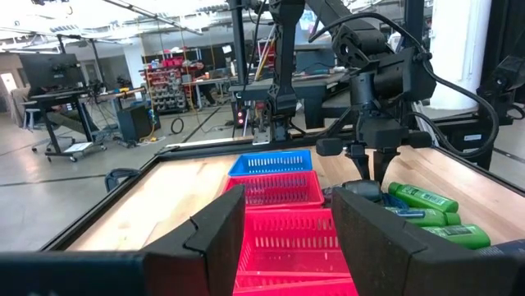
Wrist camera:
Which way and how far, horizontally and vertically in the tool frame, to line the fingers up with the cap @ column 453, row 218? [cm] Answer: 25.6 centimeters to the right and 16.2 centimeters down.
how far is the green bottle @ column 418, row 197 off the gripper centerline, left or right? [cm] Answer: 23.2 centimeters to the right.
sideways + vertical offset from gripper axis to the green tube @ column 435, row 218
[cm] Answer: 23.4 centimeters to the right and 16.5 centimeters down.
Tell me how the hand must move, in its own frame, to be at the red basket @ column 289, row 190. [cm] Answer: 3.5 centimeters to the right, 19.2 centimeters down and 36.0 centimeters forward.
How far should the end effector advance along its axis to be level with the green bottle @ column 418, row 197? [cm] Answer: Around 27.0 centimeters.
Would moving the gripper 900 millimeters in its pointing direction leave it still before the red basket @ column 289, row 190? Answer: No.
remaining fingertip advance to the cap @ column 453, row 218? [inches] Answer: Around 8.8 inches.
